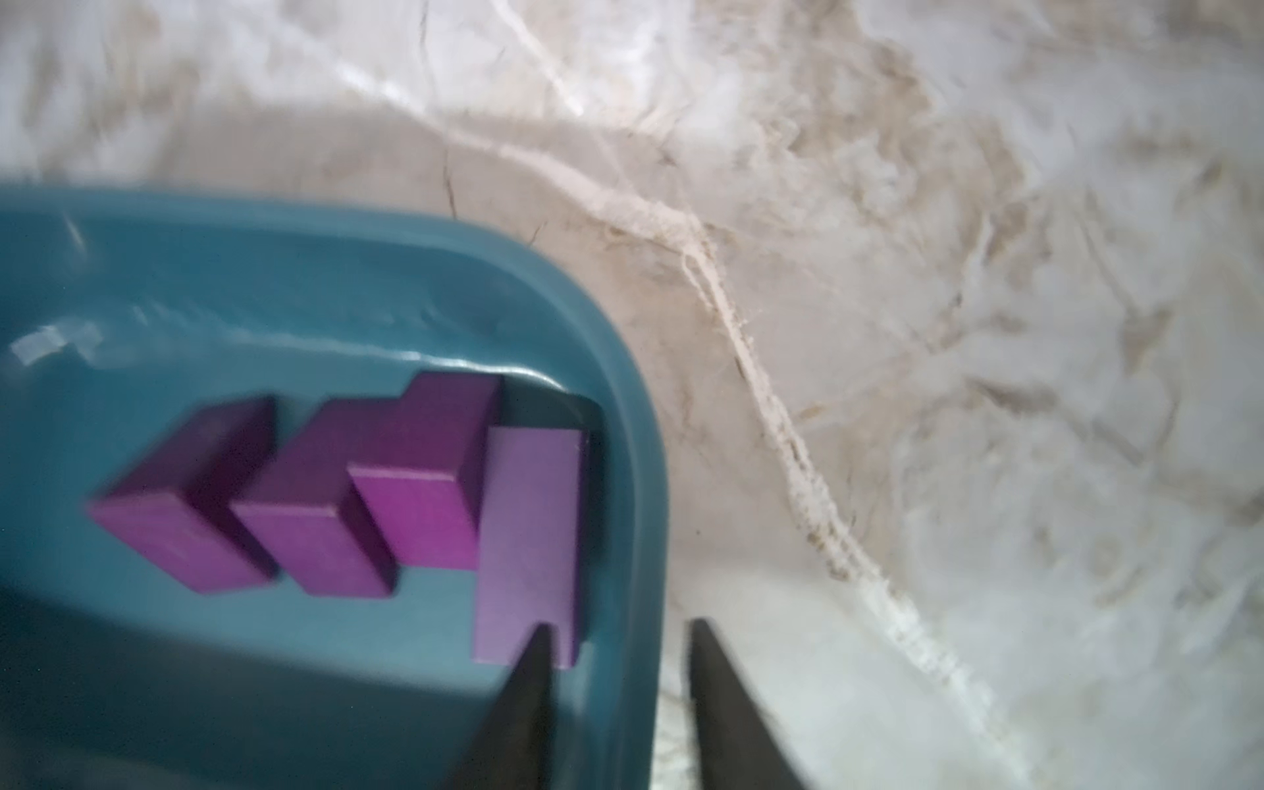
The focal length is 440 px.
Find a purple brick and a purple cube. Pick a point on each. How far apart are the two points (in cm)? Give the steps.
Purple brick: at (419, 467), depth ≈ 11.1 cm
Purple cube: at (164, 511), depth ≈ 11.6 cm
Difference in the image plane ≈ 7.0 cm
Depth difference = 11.6 - 11.1 = 0.5 cm
Total distance = sqrt(difference in the image plane^2 + depth difference^2) = sqrt(7.0^2 + 0.5^2) = 7.0 cm
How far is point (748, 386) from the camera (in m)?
0.141
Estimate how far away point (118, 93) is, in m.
0.172
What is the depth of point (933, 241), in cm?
14.2
